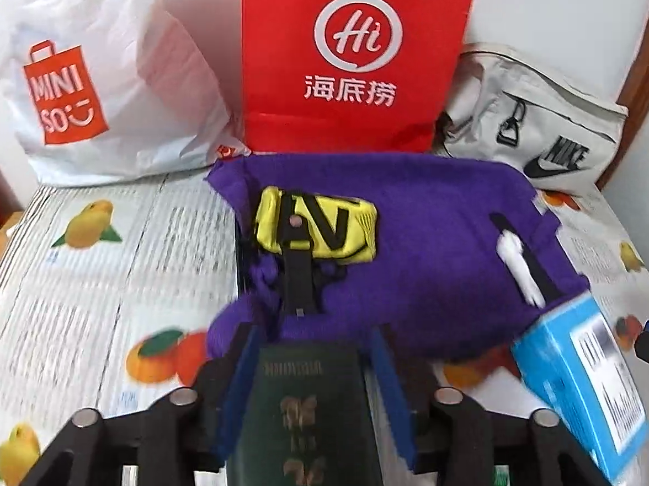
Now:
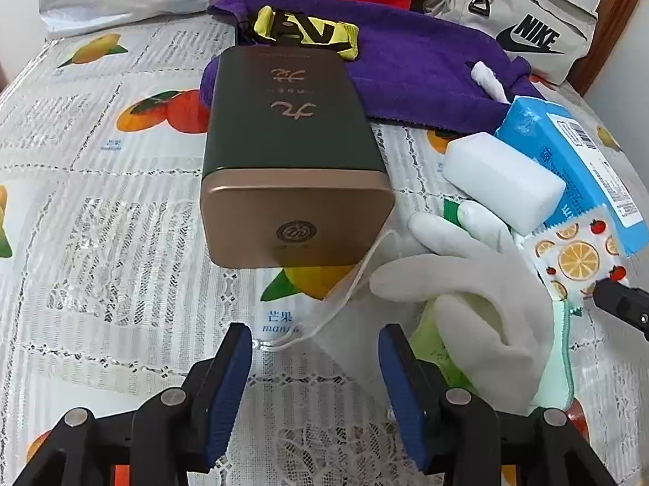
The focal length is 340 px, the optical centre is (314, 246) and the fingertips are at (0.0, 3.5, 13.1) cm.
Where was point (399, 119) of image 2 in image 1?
[417, 347]
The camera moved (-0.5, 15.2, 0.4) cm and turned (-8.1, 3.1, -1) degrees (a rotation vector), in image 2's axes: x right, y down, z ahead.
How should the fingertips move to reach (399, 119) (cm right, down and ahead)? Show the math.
In image 1: (417, 347)
Lens distortion: too large to triangulate
Estimated depth ≈ 24.4 cm
Right of the camera ≈ 6.5 cm
Down from the camera ≈ -9.8 cm
Offset = (right, down, depth) − fingertips = (6.5, -9.8, 24.4) − (0.0, 3.5, 13.1) = (6.5, -13.3, 11.3) cm
Would closing now pinch that exact spot? no
